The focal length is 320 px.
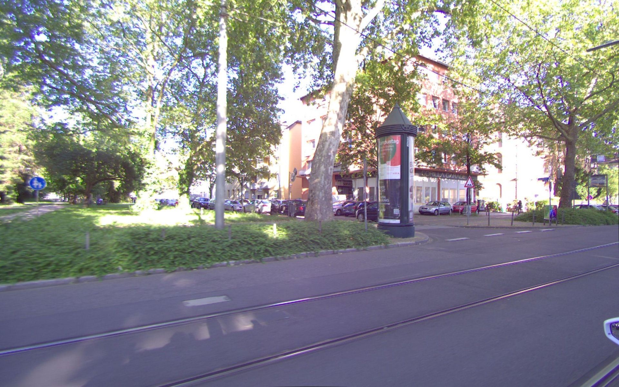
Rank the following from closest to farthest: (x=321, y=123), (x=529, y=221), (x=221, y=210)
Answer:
(x=221, y=210) → (x=321, y=123) → (x=529, y=221)

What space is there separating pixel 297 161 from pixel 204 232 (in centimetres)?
4610

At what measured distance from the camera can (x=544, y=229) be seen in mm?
15964

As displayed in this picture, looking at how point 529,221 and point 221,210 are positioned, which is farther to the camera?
point 529,221

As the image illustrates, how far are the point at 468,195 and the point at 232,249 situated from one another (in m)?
30.0

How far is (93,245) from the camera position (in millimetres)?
6913

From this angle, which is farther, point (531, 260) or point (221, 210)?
point (221, 210)

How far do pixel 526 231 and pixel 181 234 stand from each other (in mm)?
15281

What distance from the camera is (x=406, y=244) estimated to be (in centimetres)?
1086

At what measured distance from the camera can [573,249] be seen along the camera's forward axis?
31.7 feet

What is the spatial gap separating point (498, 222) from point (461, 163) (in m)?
18.8

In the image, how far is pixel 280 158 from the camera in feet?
165

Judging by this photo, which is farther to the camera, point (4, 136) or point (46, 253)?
point (4, 136)

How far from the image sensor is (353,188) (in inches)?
1518

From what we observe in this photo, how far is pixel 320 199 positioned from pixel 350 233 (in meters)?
2.04

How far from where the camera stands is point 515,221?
69.0 ft

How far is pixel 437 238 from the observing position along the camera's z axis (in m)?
12.5

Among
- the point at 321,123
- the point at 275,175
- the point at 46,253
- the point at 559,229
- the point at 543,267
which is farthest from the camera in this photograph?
the point at 275,175

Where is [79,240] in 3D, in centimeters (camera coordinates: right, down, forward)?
(-516, 95, 705)

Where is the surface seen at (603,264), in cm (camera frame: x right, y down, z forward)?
(694, 158, 757)

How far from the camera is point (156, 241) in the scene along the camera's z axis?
7.47 meters

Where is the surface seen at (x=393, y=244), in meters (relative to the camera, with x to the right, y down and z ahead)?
(2.81, 1.62, 10.92)

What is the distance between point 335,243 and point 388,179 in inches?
167
